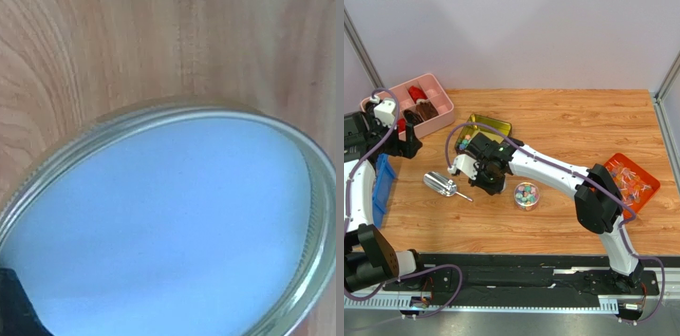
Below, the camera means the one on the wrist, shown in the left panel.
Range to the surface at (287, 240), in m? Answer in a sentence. The depth of the surface at (287, 240) is 0.163 m.
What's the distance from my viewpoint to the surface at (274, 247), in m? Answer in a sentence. The camera sees the surface at (274, 247) at a depth of 0.163 m.
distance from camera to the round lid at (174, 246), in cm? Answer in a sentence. In camera coordinates, the round lid at (174, 246) has a depth of 15.1 cm.
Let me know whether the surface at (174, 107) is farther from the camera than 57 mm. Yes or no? Yes.
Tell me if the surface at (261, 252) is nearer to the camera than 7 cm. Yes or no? No.
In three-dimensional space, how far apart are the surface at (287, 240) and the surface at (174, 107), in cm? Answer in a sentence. The vector from the surface at (287, 240) to the surface at (174, 107) has a length of 4.9 cm.
